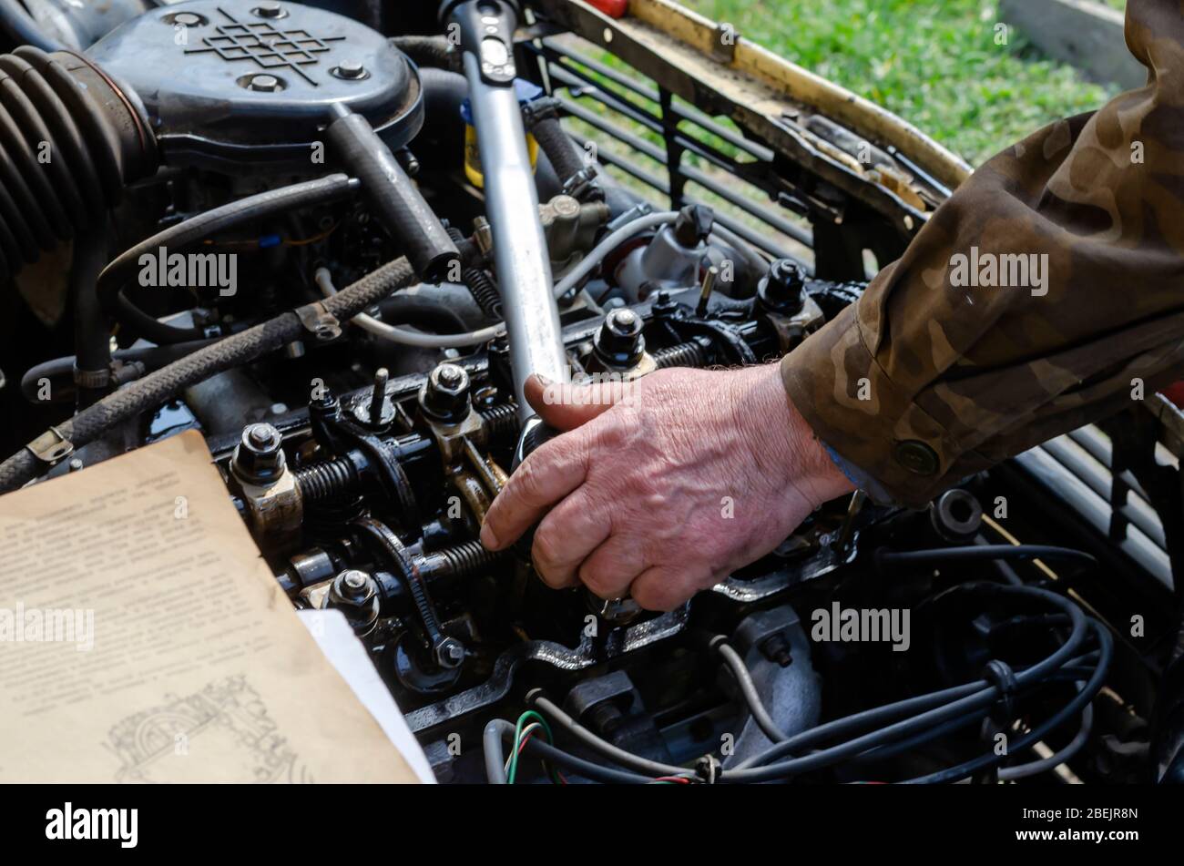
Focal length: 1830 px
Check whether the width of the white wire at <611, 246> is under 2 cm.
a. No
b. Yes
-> b.
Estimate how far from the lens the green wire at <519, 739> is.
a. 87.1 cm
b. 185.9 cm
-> a.
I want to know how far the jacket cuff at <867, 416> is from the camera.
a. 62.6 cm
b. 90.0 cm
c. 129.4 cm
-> b.
